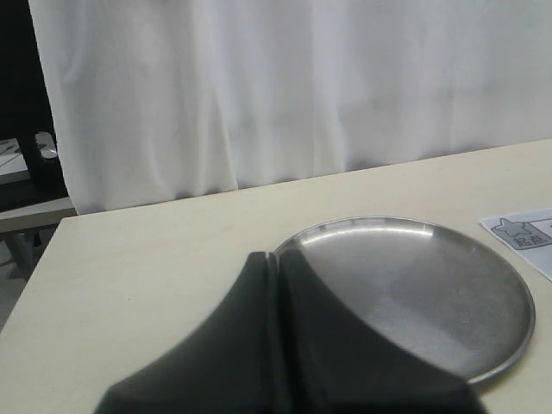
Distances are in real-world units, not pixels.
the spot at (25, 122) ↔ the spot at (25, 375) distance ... 19.9 inches
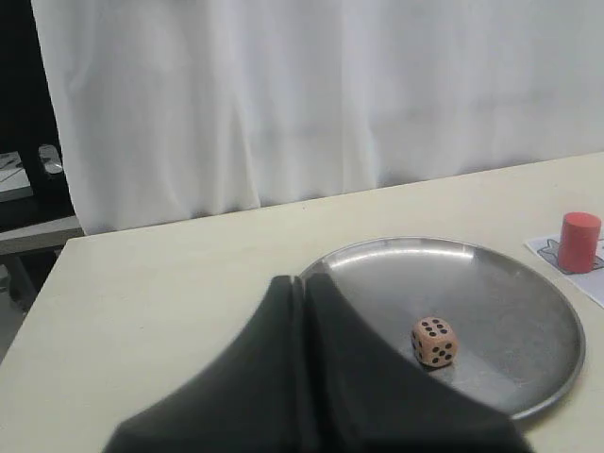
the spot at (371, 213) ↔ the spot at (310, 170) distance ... 4.6 inches
